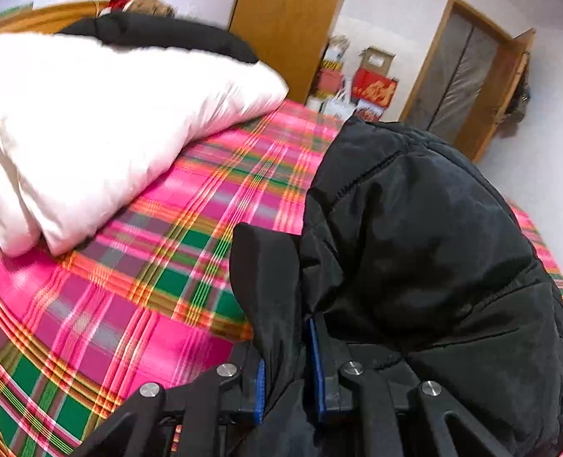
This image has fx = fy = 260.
In the real scene, pixel (x=256, y=180) and pixel (x=70, y=273) are separated by 344 mm, point to point.
Pixel (x=70, y=273) has a depth from the camera of 229 mm.
The actual distance between pixel (x=181, y=368) and pixel (x=270, y=151) is close to 500 mm.
The range from the camera to pixel (x=380, y=136) is 116 mm.
The Euclidean distance from pixel (x=111, y=161) to pixel (x=380, y=136) measures 313 mm.
The distance between the lens and pixel (x=270, y=151) is 586 mm.
